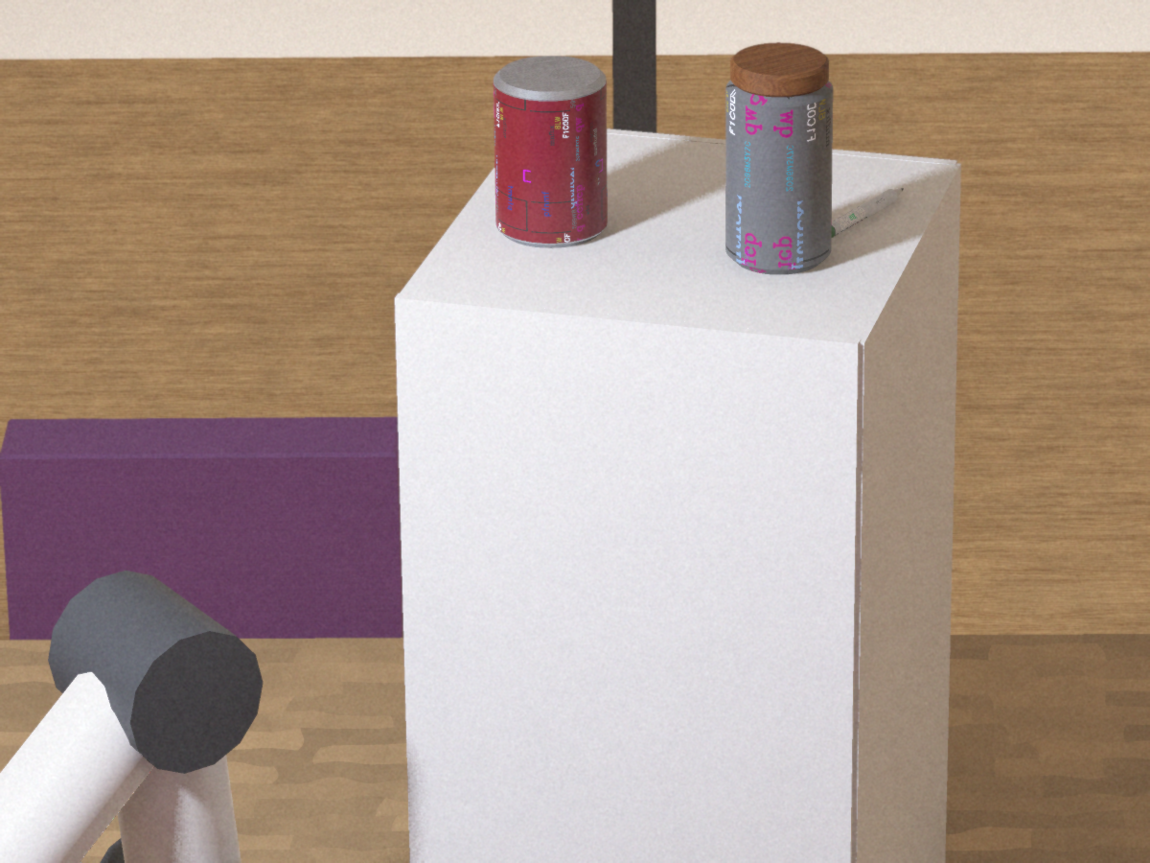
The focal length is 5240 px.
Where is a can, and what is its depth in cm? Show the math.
Position in the image: (550, 151)
Edges: (549, 55), (551, 247)
Size in the image = √((551 − 549)² + (247 − 55)²) = 192 px
Real size ≈ 12.7 cm
Depth = focal length × real size / size in the image = 5240 × 12.7 / 192 = 346.6 cm
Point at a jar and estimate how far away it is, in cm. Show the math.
Position in the image: (778, 158)
Edges: (779, 42), (779, 274)
Size in the image = 274 − 42 = 232 px
Real size ≈ 15.0 cm
Depth = focal length × real size / size in the image = 5240 × 15.0 / 232 = 338.8 cm
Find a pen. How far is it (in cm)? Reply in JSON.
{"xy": [864, 210], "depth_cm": 347.8}
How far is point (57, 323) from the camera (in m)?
6.801
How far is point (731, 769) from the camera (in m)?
3.450
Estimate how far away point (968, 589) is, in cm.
607.9
